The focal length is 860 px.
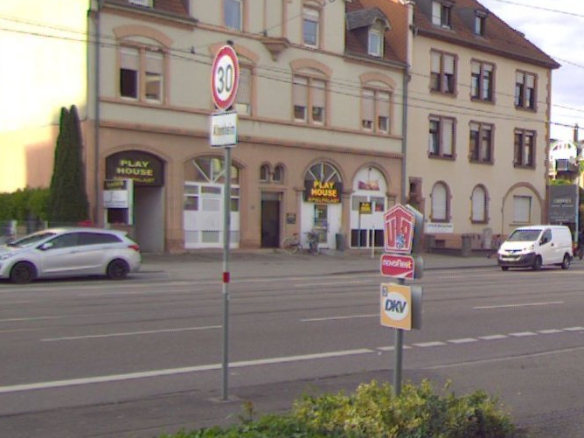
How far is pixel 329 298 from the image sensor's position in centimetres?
1869

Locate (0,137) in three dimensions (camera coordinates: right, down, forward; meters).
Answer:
(-12.20, -3.32, 42.26)

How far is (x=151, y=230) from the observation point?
38.5 meters

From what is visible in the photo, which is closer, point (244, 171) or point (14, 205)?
point (14, 205)

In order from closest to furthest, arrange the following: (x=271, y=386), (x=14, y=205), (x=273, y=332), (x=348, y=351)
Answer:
1. (x=271, y=386)
2. (x=348, y=351)
3. (x=273, y=332)
4. (x=14, y=205)

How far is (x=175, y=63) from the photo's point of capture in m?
37.8

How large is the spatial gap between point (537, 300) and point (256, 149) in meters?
23.0

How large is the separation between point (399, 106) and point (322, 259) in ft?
43.5

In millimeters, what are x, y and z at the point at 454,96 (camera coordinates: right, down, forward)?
(8878, -6540, 47200)

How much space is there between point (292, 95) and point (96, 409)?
111ft

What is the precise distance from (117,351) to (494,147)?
40.0 meters

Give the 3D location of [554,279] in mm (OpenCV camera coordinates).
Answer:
(7908, 1733, 25289)

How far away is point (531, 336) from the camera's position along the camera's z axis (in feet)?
43.7

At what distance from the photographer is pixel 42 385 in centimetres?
993

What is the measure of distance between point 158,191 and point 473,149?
1894 cm

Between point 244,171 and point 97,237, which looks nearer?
point 97,237

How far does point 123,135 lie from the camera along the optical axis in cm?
3660

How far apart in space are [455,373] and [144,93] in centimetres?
2914

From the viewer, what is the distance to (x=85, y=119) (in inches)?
1407

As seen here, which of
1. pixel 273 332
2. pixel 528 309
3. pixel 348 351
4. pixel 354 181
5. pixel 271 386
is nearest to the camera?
pixel 271 386

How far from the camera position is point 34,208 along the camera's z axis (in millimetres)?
35132

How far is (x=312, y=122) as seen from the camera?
137 feet

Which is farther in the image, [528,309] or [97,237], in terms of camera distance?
[97,237]
